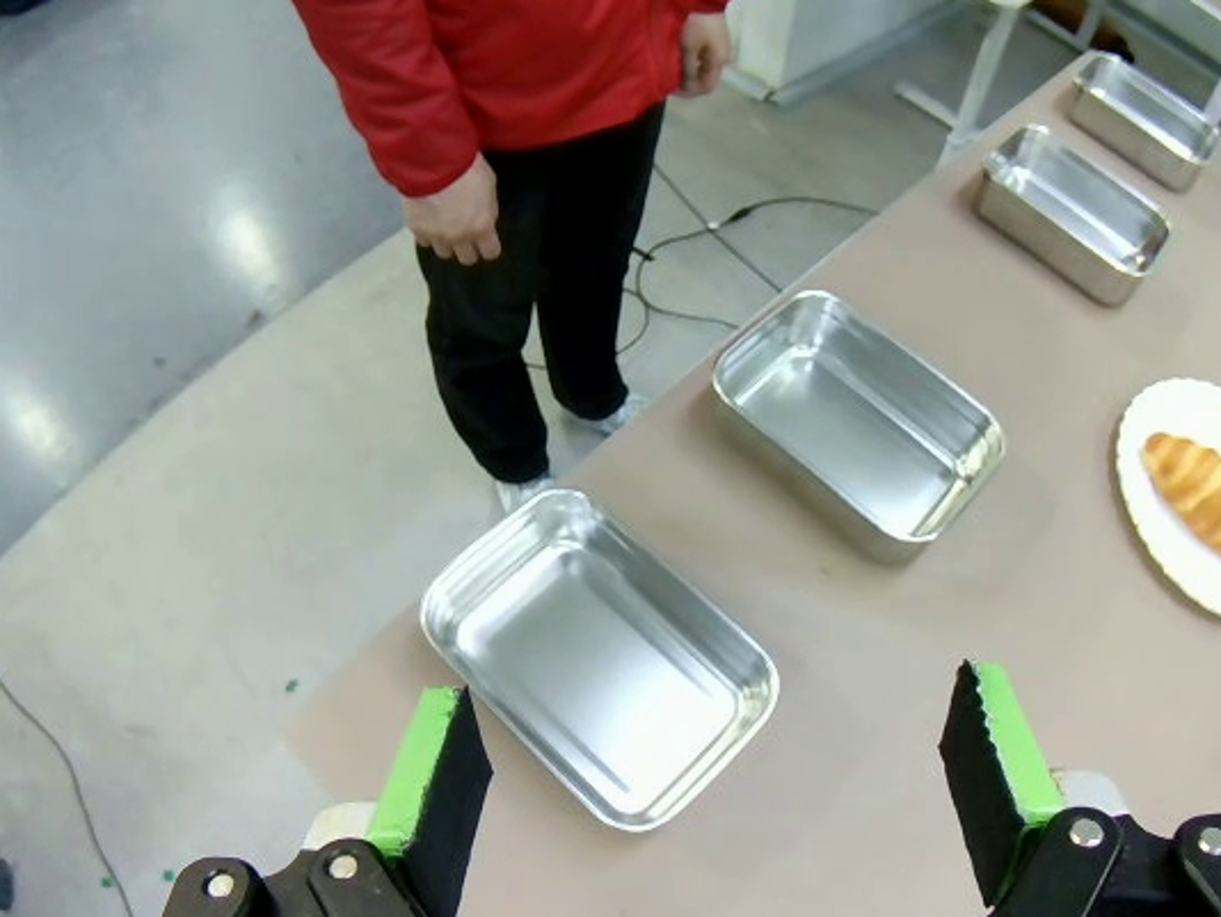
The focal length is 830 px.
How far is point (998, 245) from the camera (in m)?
0.693
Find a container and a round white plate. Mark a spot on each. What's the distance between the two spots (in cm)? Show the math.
Container: pixel (858, 421), depth ≈ 58.8 cm
Round white plate: pixel (1196, 410), depth ≈ 60.4 cm
Gap in the image plane ≈ 31.7 cm
Depth gap = 60.4 - 58.8 = 1.6 cm
Straight-line distance = √(gap in the image plane² + depth gap²) = √(31.7² + 1.6²) = 31.7 cm
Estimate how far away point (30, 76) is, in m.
2.248
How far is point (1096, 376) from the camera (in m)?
0.629
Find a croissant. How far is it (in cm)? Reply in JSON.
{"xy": [1208, 490], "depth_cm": 53.2}
